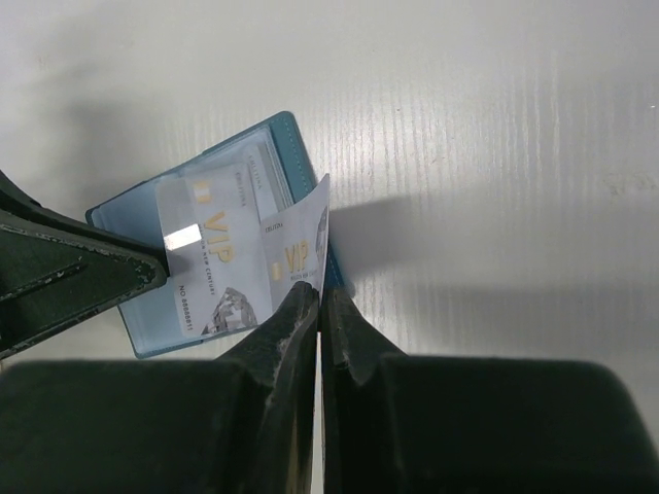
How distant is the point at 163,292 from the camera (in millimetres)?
239

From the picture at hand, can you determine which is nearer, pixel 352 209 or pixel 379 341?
pixel 379 341

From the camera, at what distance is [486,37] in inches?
6.95

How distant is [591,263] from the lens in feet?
0.570

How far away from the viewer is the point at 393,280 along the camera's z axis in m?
0.202

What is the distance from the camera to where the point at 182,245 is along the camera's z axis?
23.0 centimetres

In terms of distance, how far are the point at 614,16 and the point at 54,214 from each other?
27.4cm

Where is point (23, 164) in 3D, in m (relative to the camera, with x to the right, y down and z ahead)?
(-0.216, -0.061, 0.279)

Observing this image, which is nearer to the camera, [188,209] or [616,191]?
[616,191]

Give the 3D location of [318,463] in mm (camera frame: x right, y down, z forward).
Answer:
(-6, 119, 225)

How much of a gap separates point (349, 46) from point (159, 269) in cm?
14.3

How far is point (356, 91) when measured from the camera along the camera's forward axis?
0.197 m

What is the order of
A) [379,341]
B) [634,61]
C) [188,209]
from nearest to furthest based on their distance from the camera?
[379,341]
[634,61]
[188,209]

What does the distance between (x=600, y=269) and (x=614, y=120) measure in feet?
0.203

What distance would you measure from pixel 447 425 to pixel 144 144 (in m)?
0.255

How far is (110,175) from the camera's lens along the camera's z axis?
0.825 ft

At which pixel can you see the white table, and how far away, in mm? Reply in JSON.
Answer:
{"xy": [494, 154], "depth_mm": 181}

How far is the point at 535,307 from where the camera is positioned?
0.599ft
